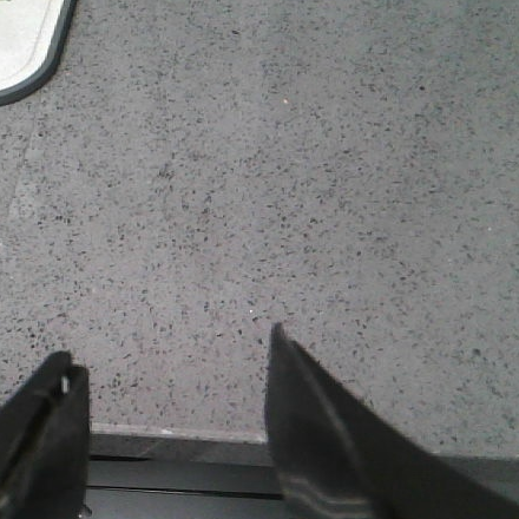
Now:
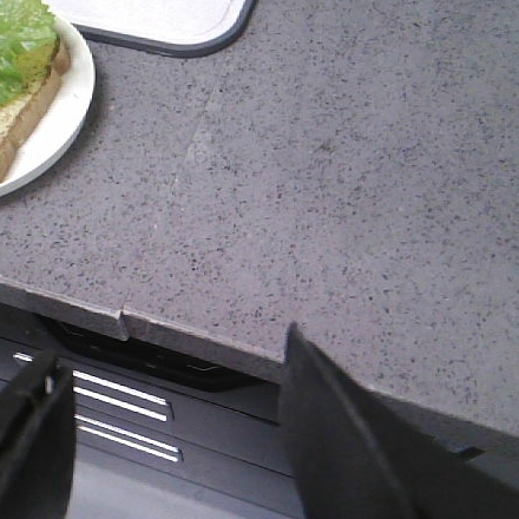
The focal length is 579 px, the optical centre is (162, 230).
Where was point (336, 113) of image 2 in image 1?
[169, 136]
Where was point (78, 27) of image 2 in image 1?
out of view
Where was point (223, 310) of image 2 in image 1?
hidden
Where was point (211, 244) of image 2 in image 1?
[51, 311]
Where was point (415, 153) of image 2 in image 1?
[258, 162]
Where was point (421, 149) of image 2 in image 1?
[263, 156]
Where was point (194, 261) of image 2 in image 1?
[32, 336]
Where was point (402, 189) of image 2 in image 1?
[252, 202]
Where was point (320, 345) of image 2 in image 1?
[193, 402]
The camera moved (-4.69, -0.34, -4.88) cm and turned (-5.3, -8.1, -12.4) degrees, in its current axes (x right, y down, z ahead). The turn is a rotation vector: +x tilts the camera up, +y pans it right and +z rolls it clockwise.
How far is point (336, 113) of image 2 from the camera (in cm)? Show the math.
Same point in image 1: (169, 136)
Lens distortion: small
Corrected for the turn = (169, 136) rotated by (5.3, 8.1, 12.4) degrees = (279, 91)
Shift in x = 279 - 336 = -57 px
Pixels from centre = 279 - 162 = 117 px
Depth = (focal length * move right - pixels from centre * move ahead) / shift = (579 * (-4.69) - 117 * (-4.88)) / (-57) = (-2715.51 - (-570.96)) / (-57) = -2144.55 / (-57) = 37.6 cm
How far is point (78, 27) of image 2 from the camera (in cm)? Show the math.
Same point in image 1: out of view, so can't triangulate
Estimated depth: about 43.3 cm
